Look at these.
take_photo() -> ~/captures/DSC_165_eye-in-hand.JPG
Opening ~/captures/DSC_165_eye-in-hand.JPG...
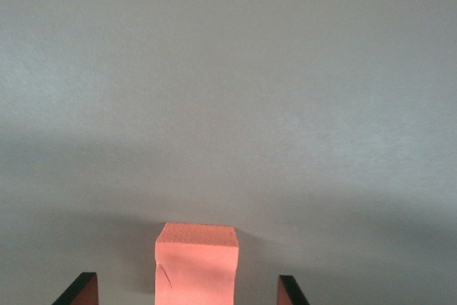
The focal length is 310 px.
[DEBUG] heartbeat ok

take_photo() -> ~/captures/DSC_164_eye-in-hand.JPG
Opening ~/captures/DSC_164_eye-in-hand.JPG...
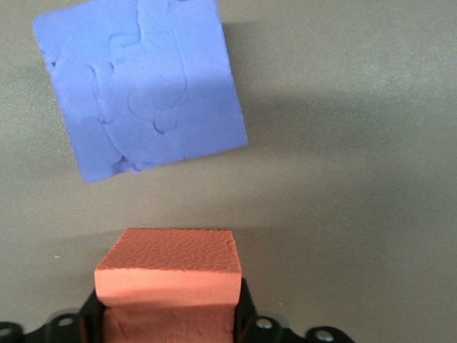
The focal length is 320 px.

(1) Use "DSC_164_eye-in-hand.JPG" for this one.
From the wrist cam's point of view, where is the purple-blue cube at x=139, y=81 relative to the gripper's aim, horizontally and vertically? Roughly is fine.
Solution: 1 cm left; 10 cm up
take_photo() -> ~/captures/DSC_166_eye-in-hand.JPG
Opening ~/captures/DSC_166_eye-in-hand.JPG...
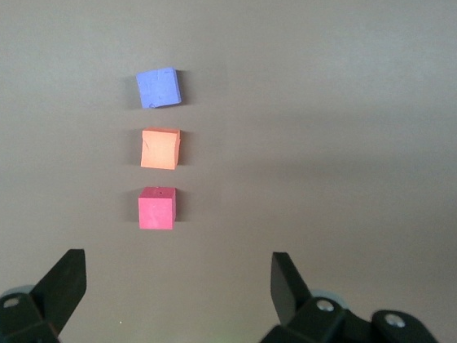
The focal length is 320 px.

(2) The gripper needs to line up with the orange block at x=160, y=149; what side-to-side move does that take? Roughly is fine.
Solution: 6 cm left
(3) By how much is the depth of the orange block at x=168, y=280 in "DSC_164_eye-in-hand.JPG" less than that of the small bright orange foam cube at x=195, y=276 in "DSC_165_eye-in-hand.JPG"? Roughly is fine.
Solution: 8 cm
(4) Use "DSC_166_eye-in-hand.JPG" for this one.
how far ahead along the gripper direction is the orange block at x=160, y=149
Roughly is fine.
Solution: 38 cm
